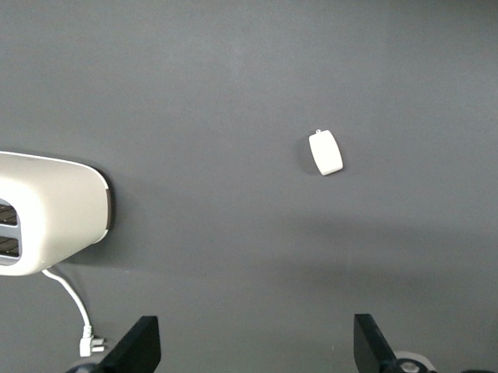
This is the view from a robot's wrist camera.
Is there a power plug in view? Yes, there is a white plug on the end of a short cord.
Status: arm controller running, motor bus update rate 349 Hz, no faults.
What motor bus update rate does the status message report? 349 Hz
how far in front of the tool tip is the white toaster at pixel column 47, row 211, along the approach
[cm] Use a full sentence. Only counting the approach direction, the white toaster at pixel column 47, row 211 is forward of the fingertip plane by 25.2 cm.
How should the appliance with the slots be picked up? Hold it firmly by its outer sides and keep the cord from snagging.
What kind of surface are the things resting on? A plain, dark grey surface
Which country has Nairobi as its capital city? Kenya
